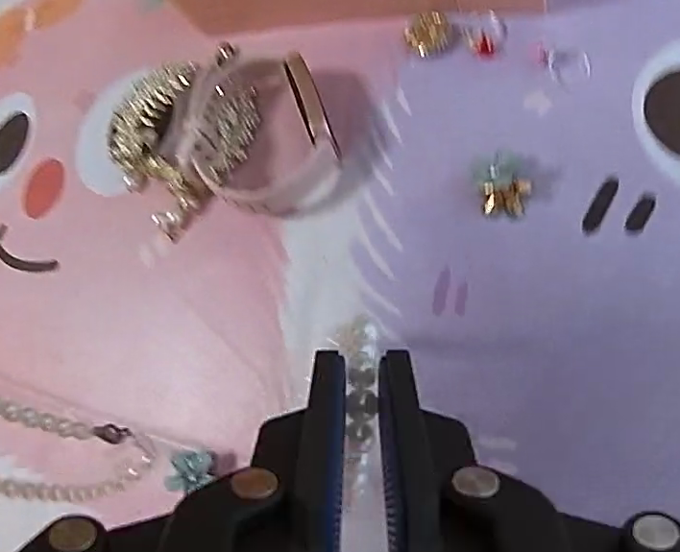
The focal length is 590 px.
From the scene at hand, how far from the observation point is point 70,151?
0.290 metres

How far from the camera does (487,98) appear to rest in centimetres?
21.3

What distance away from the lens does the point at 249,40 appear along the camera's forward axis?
0.864ft

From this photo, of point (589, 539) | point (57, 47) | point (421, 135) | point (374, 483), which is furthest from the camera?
point (57, 47)

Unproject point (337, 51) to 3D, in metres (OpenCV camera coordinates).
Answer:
(-0.001, -0.097, 0.243)

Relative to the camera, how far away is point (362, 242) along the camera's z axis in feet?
0.715

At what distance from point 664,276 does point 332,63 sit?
0.160 metres

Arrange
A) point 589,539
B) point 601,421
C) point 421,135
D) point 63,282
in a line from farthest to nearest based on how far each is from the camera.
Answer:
point 63,282, point 421,135, point 601,421, point 589,539

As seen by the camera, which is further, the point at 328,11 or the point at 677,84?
the point at 328,11

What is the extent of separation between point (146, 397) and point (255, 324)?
0.199ft

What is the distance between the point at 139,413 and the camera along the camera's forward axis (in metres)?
0.236

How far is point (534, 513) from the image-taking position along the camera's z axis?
7.5 cm

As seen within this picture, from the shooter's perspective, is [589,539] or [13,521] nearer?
[589,539]

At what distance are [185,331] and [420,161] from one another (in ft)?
0.382

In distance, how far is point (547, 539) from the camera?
0.229ft

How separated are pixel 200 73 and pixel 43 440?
0.193 meters

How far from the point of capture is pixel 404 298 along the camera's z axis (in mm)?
208

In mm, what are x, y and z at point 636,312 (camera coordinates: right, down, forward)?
(98, 14, 178)

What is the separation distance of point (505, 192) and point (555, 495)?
10.6cm

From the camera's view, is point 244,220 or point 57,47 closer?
point 244,220

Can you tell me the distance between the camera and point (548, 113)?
20.4 centimetres

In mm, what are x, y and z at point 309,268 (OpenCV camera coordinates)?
(-11, -3, 224)

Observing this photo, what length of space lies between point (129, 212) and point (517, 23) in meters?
0.193
